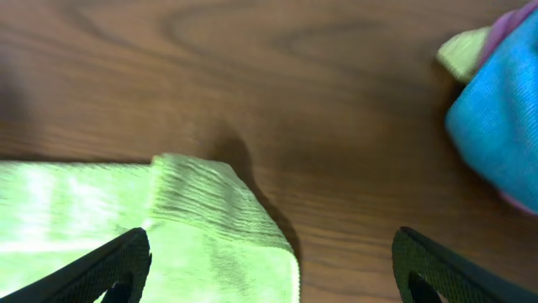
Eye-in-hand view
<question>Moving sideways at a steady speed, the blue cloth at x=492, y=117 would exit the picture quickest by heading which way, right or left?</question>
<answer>Right.</answer>
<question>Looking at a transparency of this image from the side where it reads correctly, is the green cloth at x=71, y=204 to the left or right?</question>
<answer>Left.</answer>
